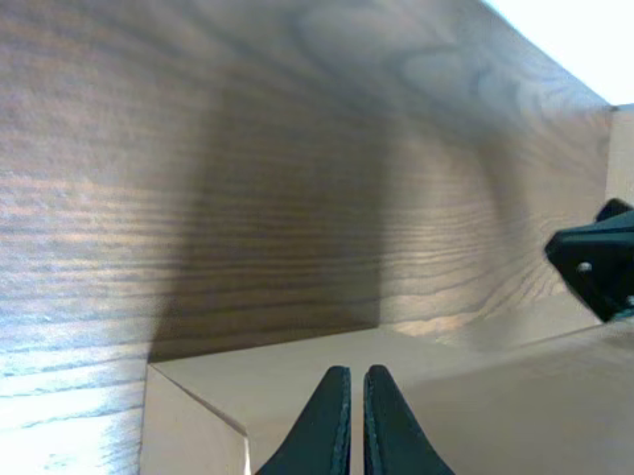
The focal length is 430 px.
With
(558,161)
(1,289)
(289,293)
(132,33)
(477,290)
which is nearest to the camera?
(1,289)

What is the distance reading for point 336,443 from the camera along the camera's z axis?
2.56 inches

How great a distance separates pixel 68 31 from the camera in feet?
0.67

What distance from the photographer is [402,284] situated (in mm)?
384

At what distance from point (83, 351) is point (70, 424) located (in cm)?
3.5

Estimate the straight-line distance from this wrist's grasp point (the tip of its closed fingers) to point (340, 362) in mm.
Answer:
164

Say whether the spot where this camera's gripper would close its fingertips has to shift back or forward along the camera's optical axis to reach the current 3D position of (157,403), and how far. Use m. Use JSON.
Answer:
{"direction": "forward", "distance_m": 0.128}

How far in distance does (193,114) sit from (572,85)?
2.137ft

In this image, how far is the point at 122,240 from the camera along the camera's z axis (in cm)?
22.6

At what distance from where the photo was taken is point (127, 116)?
0.22m

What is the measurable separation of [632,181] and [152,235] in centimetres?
89.8

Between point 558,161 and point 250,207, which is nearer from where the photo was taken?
point 250,207

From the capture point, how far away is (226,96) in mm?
258

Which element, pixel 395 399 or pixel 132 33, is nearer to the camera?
pixel 395 399

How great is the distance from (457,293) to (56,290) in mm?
366

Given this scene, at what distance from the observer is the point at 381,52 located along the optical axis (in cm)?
34.4

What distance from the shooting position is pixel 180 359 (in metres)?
0.25

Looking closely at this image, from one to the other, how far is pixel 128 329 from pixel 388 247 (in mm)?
214

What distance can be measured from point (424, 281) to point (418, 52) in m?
0.21

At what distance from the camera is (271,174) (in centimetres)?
28.3

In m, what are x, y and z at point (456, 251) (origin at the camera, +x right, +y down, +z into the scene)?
(0.148, 0.015, 0.443)

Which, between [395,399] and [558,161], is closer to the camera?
[395,399]

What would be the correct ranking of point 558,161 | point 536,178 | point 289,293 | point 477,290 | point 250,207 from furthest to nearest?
point 558,161
point 536,178
point 477,290
point 289,293
point 250,207

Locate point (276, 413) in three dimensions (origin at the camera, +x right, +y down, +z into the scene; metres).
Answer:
(-0.016, 0.071, 0.175)

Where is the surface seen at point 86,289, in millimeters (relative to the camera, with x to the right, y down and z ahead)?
(-111, 25, 216)

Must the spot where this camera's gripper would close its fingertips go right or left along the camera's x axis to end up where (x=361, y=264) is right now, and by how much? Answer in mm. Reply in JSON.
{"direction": "right", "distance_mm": 29}

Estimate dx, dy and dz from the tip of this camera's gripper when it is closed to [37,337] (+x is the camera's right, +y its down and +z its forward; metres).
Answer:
(-0.134, 0.011, 0.110)
